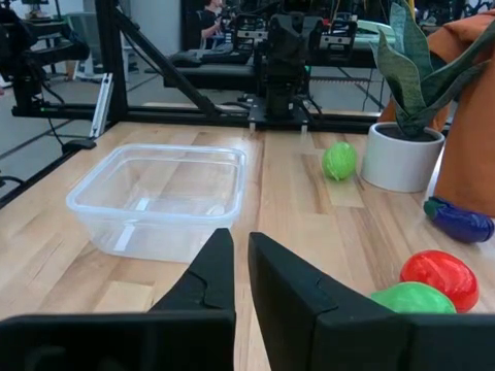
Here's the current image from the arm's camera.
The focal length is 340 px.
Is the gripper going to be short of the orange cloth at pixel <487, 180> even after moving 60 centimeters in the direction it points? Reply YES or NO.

NO

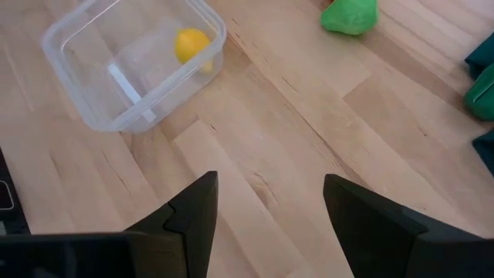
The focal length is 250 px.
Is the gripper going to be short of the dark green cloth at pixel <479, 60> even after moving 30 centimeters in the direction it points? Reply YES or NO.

NO

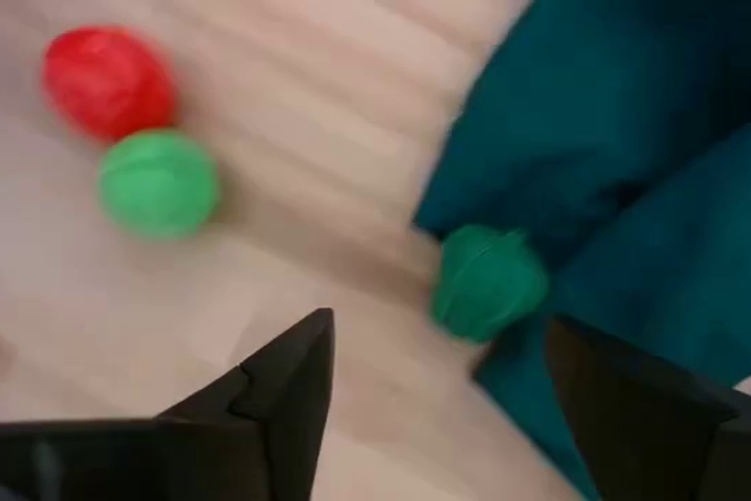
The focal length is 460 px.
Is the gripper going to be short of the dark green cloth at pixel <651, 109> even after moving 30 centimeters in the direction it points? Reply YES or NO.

NO

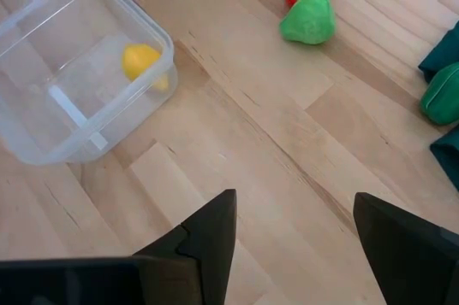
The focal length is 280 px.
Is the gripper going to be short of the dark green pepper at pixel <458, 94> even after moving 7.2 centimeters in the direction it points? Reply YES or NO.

YES

